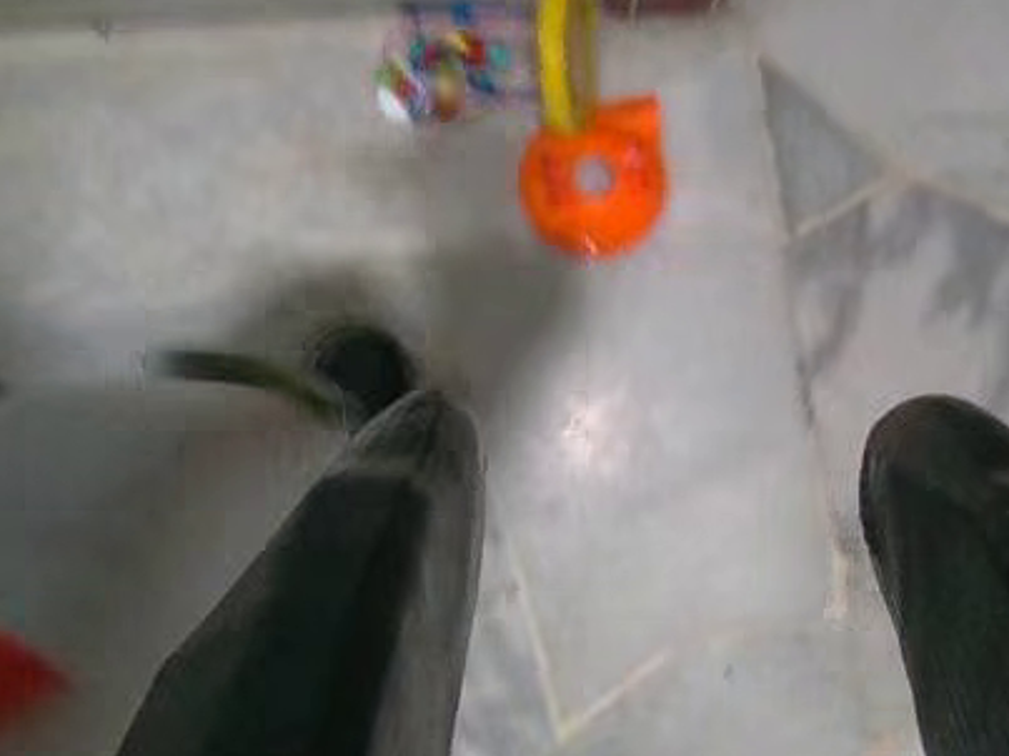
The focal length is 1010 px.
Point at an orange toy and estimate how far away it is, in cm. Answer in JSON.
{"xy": [594, 183], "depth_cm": 61.4}
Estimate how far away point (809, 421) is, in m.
0.65
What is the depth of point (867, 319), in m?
0.65
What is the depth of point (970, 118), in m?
0.64
